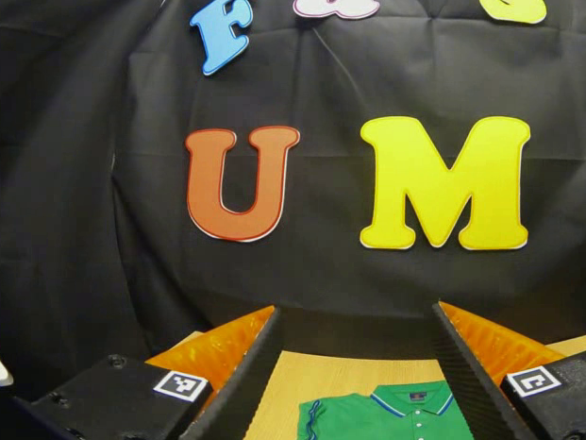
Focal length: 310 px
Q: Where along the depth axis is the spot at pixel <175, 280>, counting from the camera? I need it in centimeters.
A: 74.0 cm
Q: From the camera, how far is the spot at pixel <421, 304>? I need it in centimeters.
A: 56.6 cm
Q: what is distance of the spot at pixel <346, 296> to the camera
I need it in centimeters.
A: 60.6 cm
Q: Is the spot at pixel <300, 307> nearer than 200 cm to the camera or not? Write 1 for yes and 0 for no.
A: 1
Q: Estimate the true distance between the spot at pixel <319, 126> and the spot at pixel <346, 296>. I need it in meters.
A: 0.406 m
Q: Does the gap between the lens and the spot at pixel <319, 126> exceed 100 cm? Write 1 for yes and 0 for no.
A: 0
